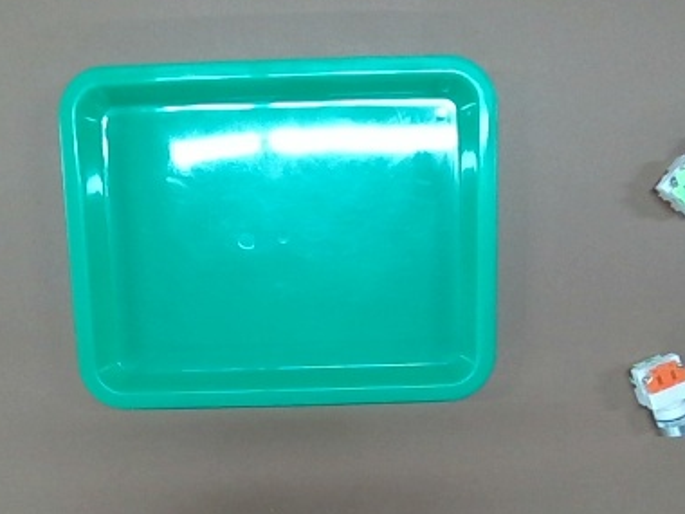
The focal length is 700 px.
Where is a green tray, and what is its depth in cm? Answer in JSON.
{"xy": [282, 220], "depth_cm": 56.5}
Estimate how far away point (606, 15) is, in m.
0.539
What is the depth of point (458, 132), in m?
0.553
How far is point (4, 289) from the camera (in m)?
0.575
